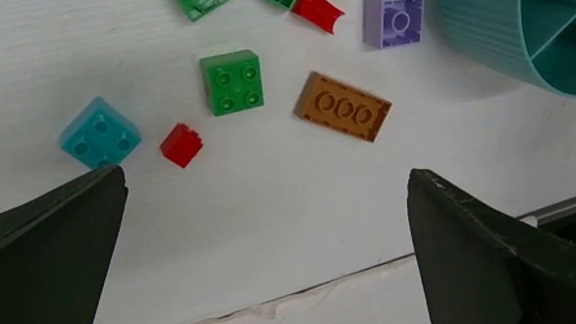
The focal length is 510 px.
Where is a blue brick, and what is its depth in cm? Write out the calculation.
Location: (99, 137)
Endpoints: (76, 117), (123, 159)
Size in pixels = √((123 − 76)² + (159 − 117)²) = 63 px
Actual size ≈ 3.5 cm
Depth = focal length × actual size ÷ size in pixels = 510 × 3.5 ÷ 63 = 28.3 cm
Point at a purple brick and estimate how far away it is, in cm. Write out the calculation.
Location: (393, 16)
Endpoints: (364, 20), (421, 20)
Size in pixels = 421 − 364 = 57 px
Actual size ≈ 3.7 cm
Depth = focal length × actual size ÷ size in pixels = 510 × 3.7 ÷ 57 = 33.1 cm
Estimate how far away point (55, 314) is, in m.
0.107
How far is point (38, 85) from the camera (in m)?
0.279
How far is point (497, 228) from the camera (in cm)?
9.6
